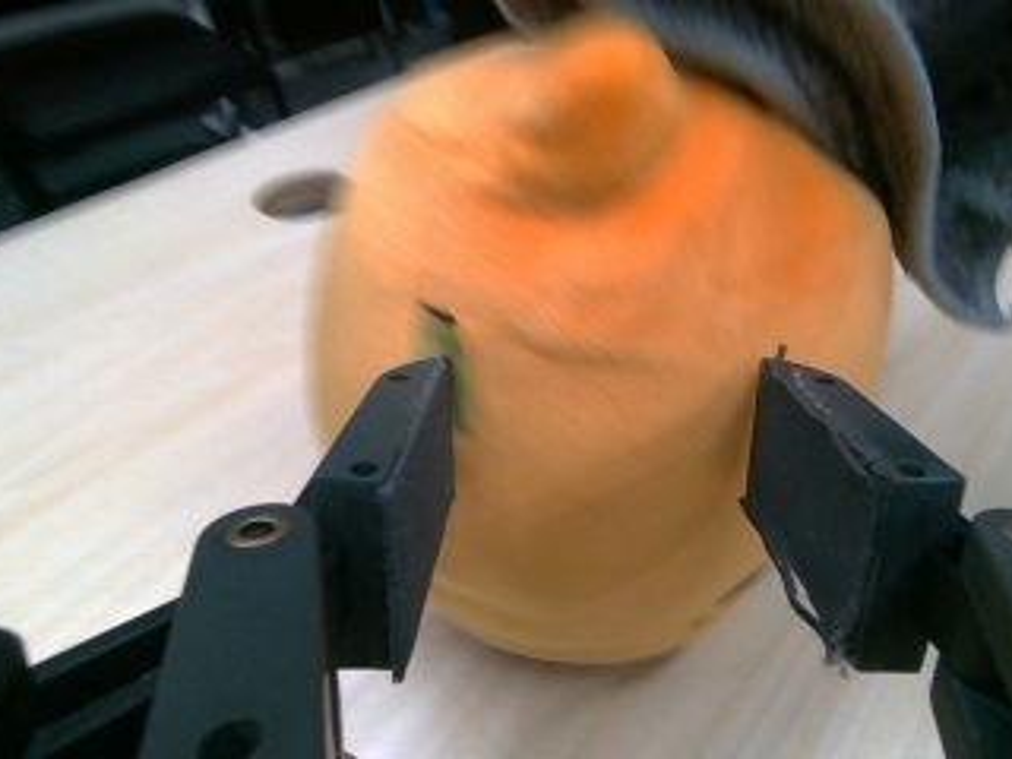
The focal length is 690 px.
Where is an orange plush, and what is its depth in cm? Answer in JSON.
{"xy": [599, 232], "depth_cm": 11.9}
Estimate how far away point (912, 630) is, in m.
0.076
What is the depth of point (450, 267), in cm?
10.9
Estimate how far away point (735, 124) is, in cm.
12.9
